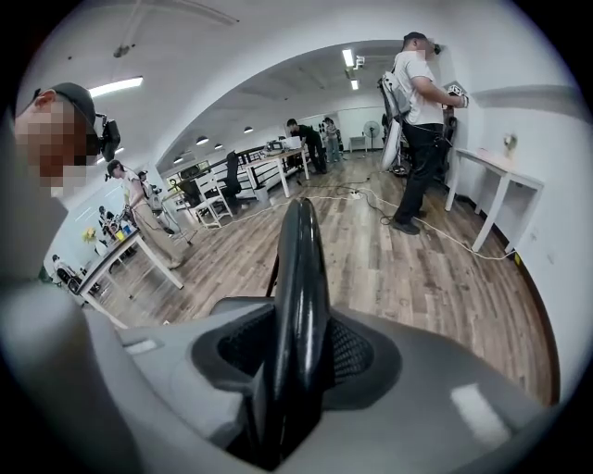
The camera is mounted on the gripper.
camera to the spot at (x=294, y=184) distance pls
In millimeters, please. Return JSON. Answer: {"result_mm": 3172}
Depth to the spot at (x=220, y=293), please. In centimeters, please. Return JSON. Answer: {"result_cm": 109.5}
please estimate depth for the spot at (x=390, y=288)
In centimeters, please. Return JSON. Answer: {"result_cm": 82.5}
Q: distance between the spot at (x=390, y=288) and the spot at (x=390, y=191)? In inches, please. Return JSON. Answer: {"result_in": 71.2}
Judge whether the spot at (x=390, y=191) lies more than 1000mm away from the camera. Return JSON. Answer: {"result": true}
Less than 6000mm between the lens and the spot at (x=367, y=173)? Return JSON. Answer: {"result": true}
